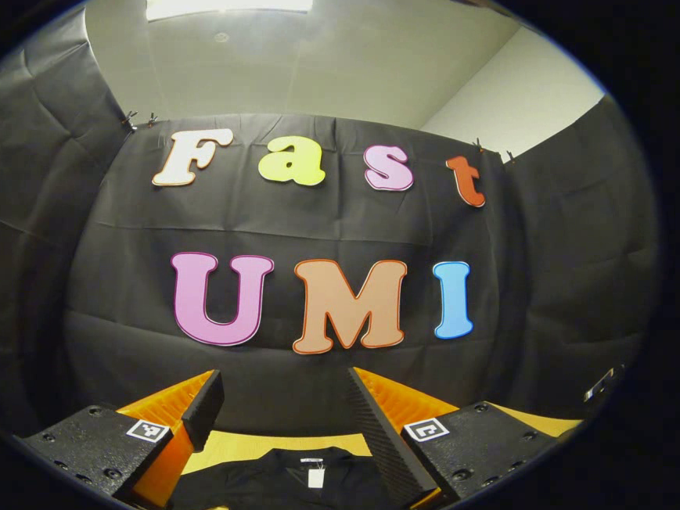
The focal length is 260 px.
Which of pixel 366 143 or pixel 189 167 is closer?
pixel 189 167

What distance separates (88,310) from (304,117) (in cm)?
123.1

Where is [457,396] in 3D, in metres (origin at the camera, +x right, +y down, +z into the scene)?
(0.433, 0.532, 0.642)

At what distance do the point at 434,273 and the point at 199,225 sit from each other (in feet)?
2.583

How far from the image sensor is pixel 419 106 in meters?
1.862

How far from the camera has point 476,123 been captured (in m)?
1.433

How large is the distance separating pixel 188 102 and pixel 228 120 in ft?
5.546

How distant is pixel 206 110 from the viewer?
6.222ft

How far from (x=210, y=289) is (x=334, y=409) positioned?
55.4 centimetres

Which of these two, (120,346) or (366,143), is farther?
(366,143)

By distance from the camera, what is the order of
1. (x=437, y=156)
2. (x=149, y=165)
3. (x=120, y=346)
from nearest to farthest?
(x=120, y=346) < (x=149, y=165) < (x=437, y=156)

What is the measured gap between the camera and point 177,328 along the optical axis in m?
0.577

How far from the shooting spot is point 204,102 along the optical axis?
177.2 cm

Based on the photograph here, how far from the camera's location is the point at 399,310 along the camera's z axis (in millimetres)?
721

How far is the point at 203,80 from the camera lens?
1473mm

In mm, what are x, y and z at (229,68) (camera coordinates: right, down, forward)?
(-833, -1880, 1412)

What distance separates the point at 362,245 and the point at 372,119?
2024 millimetres

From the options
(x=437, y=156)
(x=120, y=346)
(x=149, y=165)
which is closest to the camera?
(x=120, y=346)

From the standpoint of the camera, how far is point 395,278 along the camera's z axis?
73.8cm

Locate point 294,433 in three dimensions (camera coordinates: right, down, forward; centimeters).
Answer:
(-9.5, 60.7, 55.0)

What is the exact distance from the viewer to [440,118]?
6.151ft

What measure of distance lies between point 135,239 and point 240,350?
0.558m

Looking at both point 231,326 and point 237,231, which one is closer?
point 231,326
